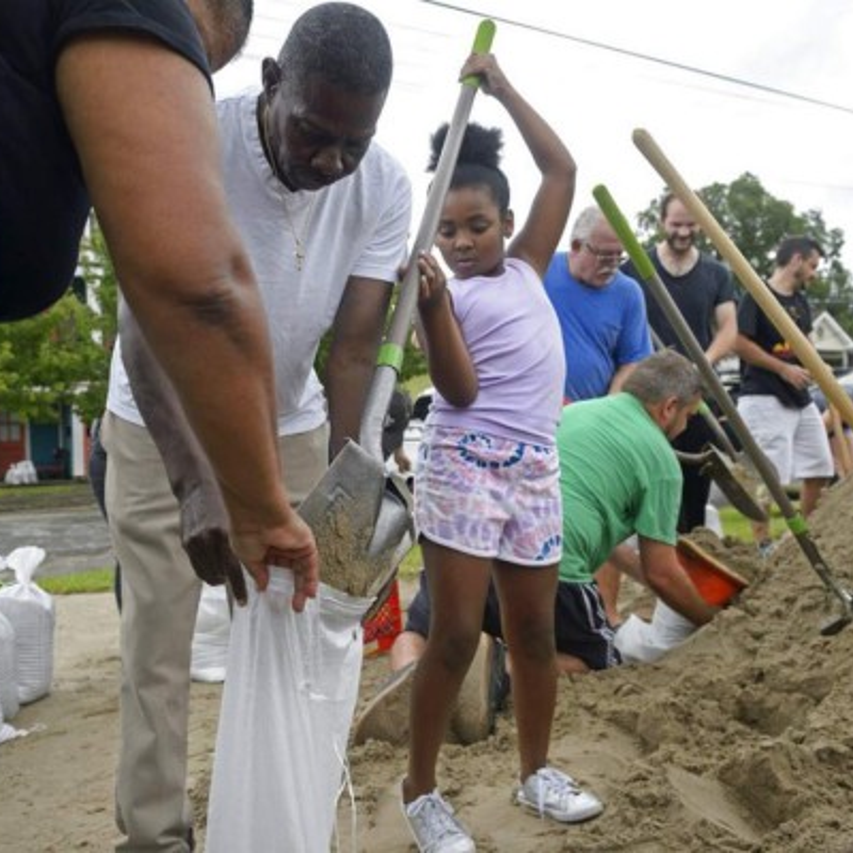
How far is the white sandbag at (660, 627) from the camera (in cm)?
444.5
